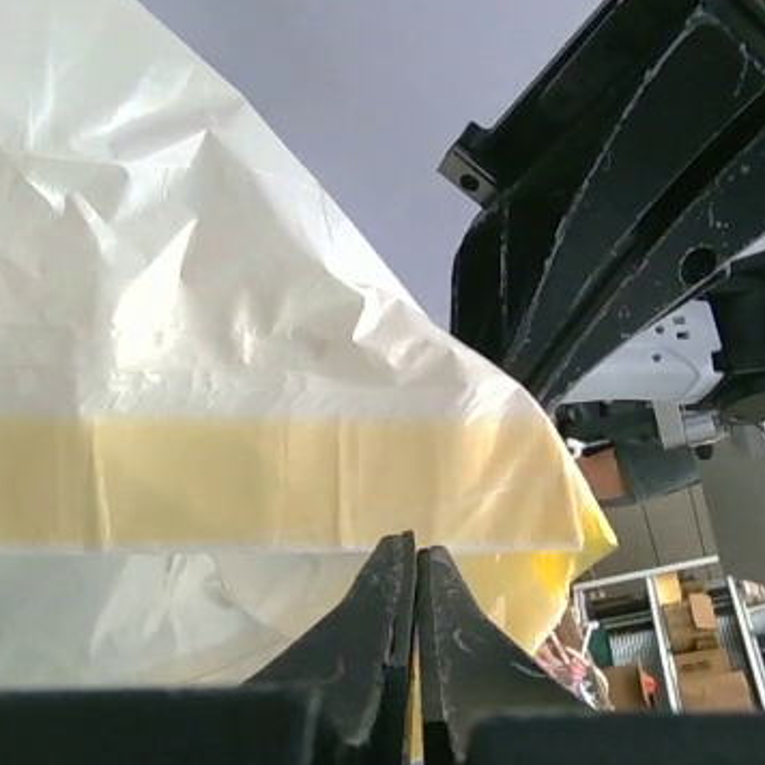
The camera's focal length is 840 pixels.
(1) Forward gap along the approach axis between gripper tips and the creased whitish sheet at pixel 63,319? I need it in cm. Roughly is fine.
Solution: Something like 4cm.
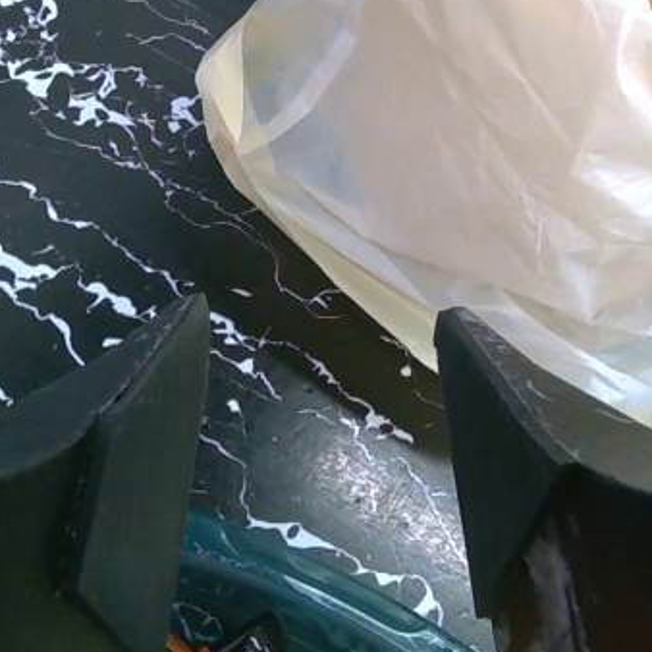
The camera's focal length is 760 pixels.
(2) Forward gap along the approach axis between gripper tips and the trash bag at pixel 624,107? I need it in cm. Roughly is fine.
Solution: Something like 6cm.
